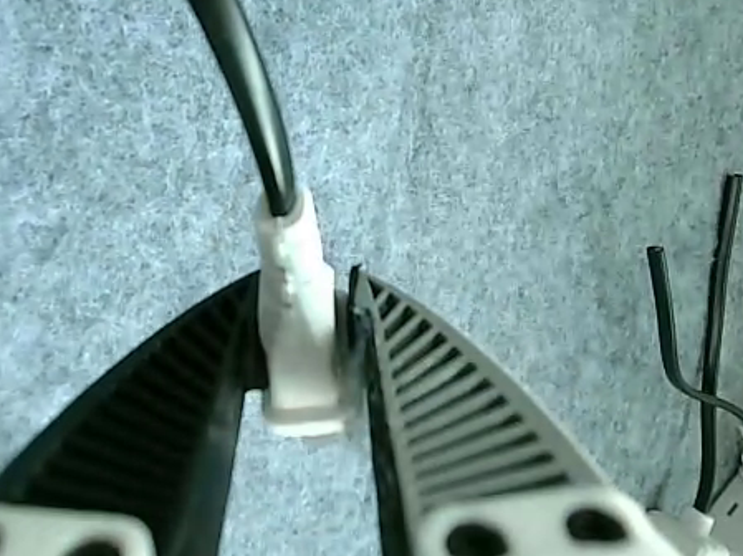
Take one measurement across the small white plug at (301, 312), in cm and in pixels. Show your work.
Actual size ≈ 1.2 cm
Edge pixels: (257, 315), (334, 310)
Size in the image = sqrt((334 - 257)^2 + (315 - 310)^2) = 77 px
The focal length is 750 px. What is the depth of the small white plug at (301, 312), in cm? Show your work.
Depth = focal length * actual size / size in the image = 750 * 1.2 / 77 = 11.7 cm
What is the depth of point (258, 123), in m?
0.094
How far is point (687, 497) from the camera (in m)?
0.304
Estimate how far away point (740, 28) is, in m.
0.260
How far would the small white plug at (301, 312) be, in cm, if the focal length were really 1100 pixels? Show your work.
Depth = focal length * actual size / size in the image = 1100 * 1.2 / 77 = 17.1 cm
